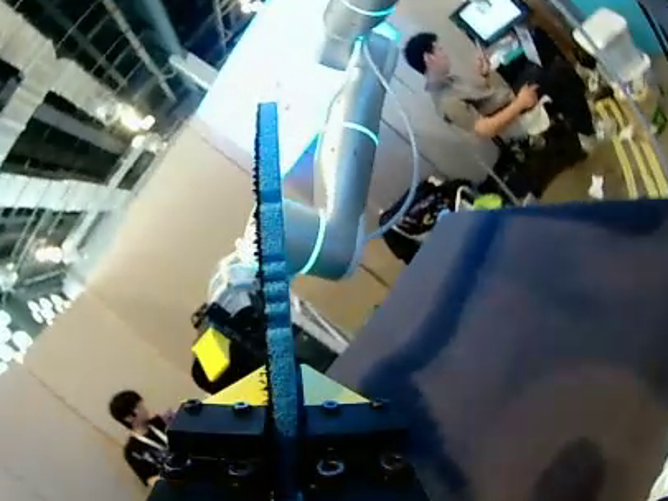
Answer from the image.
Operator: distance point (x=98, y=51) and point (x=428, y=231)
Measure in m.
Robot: approximately 5.18 m
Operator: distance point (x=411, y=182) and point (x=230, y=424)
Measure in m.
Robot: approximately 2.22 m
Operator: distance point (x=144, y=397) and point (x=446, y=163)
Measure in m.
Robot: approximately 2.64 m
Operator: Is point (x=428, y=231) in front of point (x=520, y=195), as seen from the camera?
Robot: yes
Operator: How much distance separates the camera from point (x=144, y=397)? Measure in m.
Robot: approximately 2.08 m
